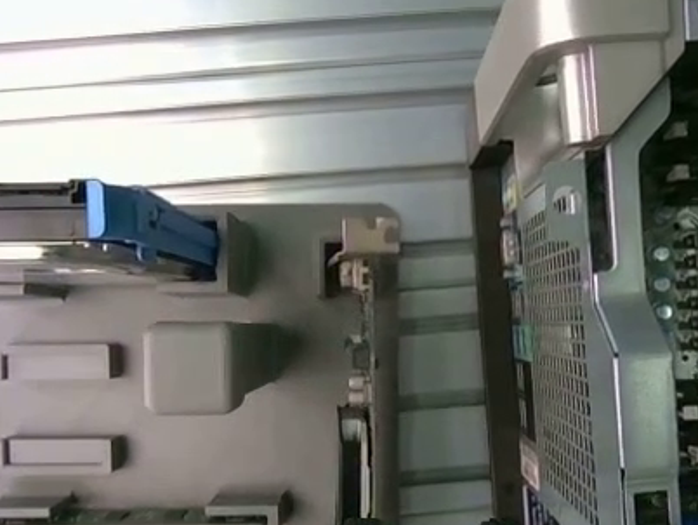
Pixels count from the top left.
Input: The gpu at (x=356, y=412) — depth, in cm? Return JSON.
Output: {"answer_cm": 28.2}
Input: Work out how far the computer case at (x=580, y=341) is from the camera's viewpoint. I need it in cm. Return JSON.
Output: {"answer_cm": 21.6}
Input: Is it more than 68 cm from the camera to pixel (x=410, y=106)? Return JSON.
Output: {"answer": false}
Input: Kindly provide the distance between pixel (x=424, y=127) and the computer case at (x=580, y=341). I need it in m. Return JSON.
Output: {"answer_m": 0.181}
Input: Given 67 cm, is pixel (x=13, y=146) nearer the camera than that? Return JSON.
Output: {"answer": true}
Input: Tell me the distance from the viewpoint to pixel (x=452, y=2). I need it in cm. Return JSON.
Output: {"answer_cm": 37.0}
